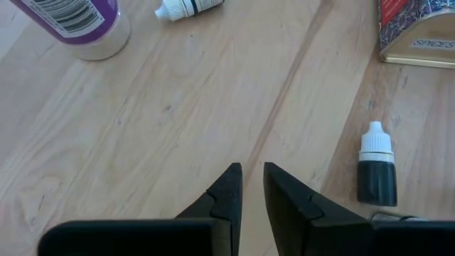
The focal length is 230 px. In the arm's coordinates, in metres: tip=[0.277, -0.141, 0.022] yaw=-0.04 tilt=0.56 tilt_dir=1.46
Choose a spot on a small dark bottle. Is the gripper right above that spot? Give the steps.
Small dark bottle: pixel (377, 175)
Going straight down, the gripper lands at: (243, 172)
Offset right in the image ≈ 0.072 m
Offset up in the image ≈ -0.002 m
Image right, in the arm's axes = (cos(yaw), sin(yaw)) = (cos(-0.04), sin(-0.04)) = (0.999, -0.040)
Image up, in the arm's axes = (-sin(yaw), cos(yaw)) = (0.040, 0.999)
Move = offset right · image right + offset up · image up = 0.072 · (0.999, -0.040) + (-0.002) · (0.040, 0.999) = (0.072, -0.005) m
New position = tip + move = (0.277, -0.141) + (0.072, -0.005) = (0.349, -0.146) m
Length of the move = √(0.072² + (-0.005)²) = 0.072 m
Lined up (within 0.02 m)? 0.072 ≥ 0.02, so no
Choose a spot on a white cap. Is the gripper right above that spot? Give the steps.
White cap: pixel (171, 11)
Going straight down, the gripper lands at: (243, 172)
Offset right in the image ≈ -0.048 m
Offset up in the image ≈ 0.106 m
Image right, in the arm's axes = (cos(yaw), sin(yaw)) = (cos(-0.04), sin(-0.04)) = (0.999, -0.040)
Image up, in the arm's axes = (-sin(yaw), cos(yaw)) = (0.040, 0.999)
Move = offset right · image right + offset up · image up = -0.048 · (0.999, -0.040) + 0.106 · (0.040, 0.999) = (-0.044, 0.108) m
New position = tip + move = (0.277, -0.141) + (-0.044, 0.108) = (0.233, -0.033) m
Length of the move = √((-0.044)² + 0.108²) = 0.117 m
Lined up (within 0.02 m)? 0.117 ≥ 0.02, so no
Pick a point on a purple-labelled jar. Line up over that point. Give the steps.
Purple-labelled jar: pixel (87, 24)
Going straight down, the gripper lands at: (243, 172)
Offset right in the image ≈ -0.090 m
Offset up in the image ≈ 0.081 m
Image right, in the arm's axes = (cos(yaw), sin(yaw)) = (cos(-0.04), sin(-0.04)) = (0.999, -0.040)
Image up, in the arm's axes = (-sin(yaw), cos(yaw)) = (0.040, 0.999)
Move = offset right · image right + offset up · image up = -0.090 · (0.999, -0.040) + 0.081 · (0.040, 0.999) = (-0.087, 0.085) m
New position = tip + move = (0.277, -0.141) + (-0.087, 0.085) = (0.190, -0.056) m
Length of the move = √((-0.087)² + 0.085²) = 0.122 m
Lined up before moving (within 0.02 m)? 0.122 ≥ 0.02, so no
